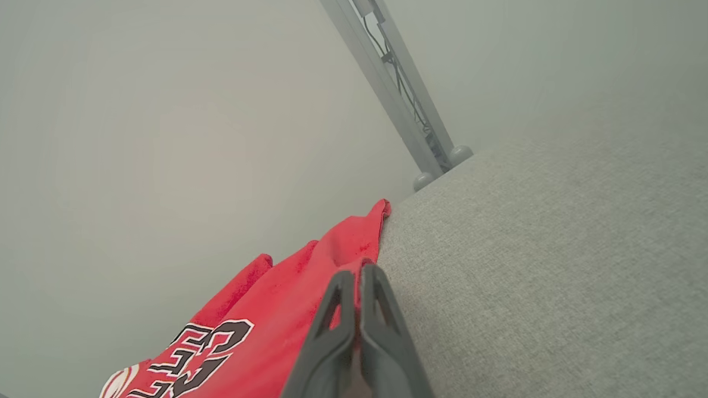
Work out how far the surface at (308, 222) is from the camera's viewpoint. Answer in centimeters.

63.0

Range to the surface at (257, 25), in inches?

19.6

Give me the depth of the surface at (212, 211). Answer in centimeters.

58.9

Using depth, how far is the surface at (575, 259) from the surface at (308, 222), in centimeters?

47.0

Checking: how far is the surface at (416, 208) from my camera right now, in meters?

0.333

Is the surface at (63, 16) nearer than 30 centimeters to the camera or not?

no

